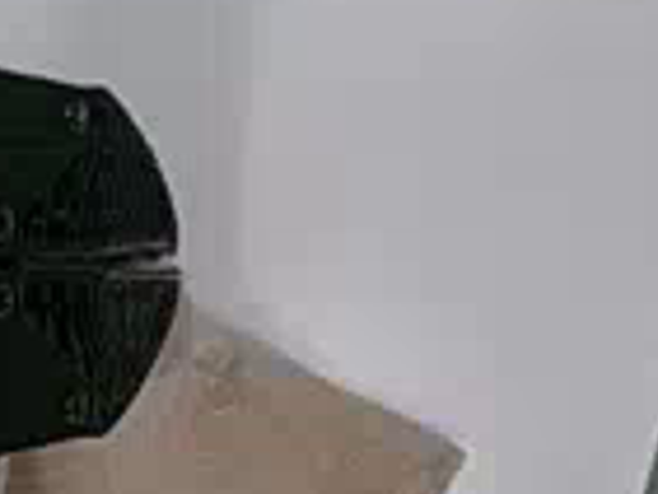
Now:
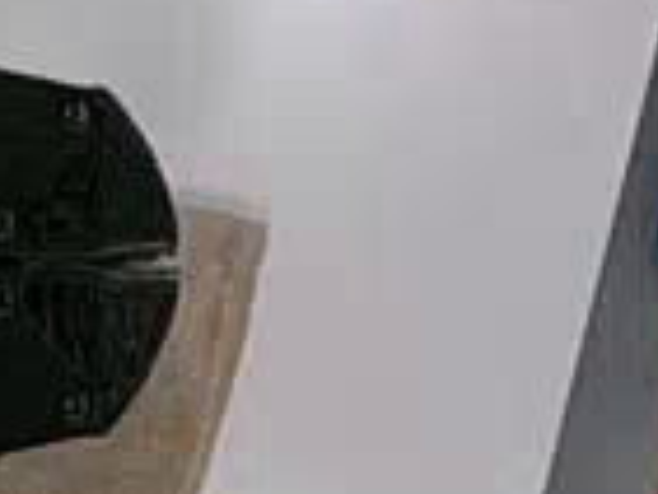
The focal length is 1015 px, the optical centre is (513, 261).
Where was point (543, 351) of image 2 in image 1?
out of view
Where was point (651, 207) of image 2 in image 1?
out of view
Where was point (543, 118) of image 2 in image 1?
out of view
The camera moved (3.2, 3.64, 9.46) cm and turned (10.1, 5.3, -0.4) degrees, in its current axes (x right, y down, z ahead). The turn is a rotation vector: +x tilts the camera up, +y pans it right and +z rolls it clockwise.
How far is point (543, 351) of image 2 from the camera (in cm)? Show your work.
Match in image 1: out of view, so can't triangulate
Estimated depth ≈ 44.8 cm
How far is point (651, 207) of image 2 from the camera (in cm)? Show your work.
Match in image 1: out of view, so can't triangulate
Estimated depth ≈ 191.0 cm
